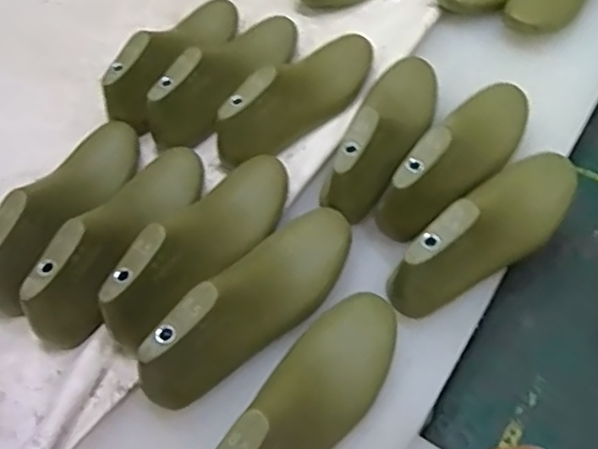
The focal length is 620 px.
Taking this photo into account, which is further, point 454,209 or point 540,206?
point 540,206

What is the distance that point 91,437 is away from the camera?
544 millimetres

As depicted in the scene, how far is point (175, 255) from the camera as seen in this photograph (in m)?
0.574

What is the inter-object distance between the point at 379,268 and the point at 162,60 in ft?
1.195

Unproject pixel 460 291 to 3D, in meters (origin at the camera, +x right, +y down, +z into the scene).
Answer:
(0.157, 0.066, 0.613)

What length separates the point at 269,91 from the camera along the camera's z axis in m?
0.693

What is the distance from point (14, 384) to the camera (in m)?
0.572

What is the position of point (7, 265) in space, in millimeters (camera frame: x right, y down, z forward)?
(-279, 39, 583)

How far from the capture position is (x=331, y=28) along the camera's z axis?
0.895 m

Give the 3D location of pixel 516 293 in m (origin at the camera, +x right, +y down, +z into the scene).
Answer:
(0.230, 0.073, 0.670)

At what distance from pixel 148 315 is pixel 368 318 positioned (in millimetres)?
199

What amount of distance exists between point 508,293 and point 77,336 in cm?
44.3

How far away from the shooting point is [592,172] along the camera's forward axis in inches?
30.67

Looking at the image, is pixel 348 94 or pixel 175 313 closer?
pixel 175 313

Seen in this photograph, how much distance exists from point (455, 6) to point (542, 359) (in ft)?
1.655

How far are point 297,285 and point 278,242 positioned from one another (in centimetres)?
4.7

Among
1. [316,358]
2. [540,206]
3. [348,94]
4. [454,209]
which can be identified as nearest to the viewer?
[316,358]

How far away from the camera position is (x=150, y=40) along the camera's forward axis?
29.20 inches

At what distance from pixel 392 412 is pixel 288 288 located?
0.470 ft

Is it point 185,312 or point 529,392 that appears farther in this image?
point 529,392

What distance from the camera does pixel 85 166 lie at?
70.0 centimetres

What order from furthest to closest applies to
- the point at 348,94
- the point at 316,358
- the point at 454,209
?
the point at 348,94
the point at 454,209
the point at 316,358

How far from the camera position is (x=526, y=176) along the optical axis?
2.162ft
